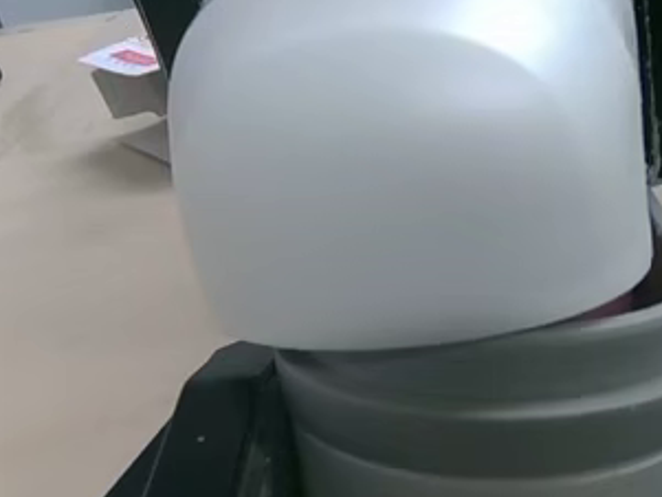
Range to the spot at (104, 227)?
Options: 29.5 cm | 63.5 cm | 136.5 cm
29.5 cm
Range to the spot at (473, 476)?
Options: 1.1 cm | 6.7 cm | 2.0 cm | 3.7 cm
6.7 cm
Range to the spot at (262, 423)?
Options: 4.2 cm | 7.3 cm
7.3 cm
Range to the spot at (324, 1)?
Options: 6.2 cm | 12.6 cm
6.2 cm
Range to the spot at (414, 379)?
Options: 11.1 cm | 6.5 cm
6.5 cm
